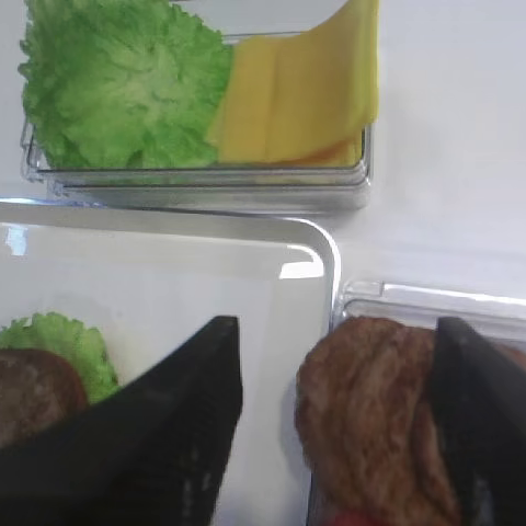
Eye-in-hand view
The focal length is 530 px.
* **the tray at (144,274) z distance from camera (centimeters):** 35
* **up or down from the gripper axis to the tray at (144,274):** down
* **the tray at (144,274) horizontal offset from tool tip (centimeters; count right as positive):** -12
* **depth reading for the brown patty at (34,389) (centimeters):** 29
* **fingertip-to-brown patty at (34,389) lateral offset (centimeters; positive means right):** -16
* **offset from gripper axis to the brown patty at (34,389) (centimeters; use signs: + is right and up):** (-16, -10)
